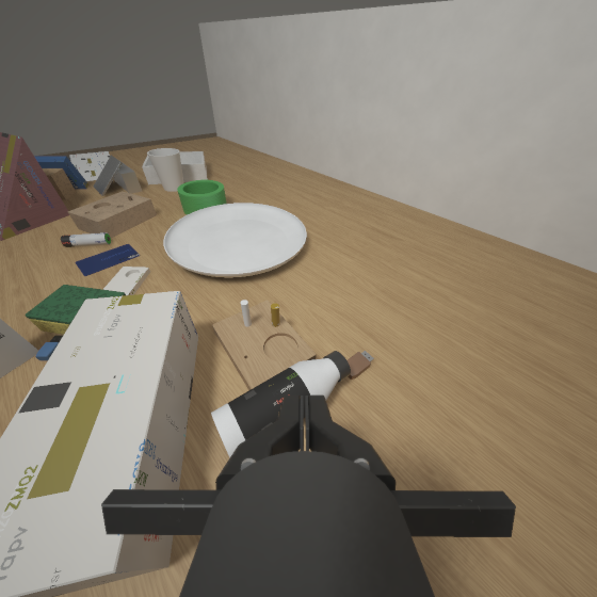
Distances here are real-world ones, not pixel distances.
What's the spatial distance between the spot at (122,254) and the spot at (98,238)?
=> about 5.5 cm
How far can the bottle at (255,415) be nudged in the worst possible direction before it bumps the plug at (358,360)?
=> about 0.6 cm
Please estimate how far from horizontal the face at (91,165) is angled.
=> about 13°
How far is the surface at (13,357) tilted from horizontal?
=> about 90°
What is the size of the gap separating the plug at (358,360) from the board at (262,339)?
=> about 3.1 cm
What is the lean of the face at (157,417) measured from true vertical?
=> about 0°
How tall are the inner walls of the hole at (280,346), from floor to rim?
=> about 0.5 cm
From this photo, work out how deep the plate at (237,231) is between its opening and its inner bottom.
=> about 2.1 cm
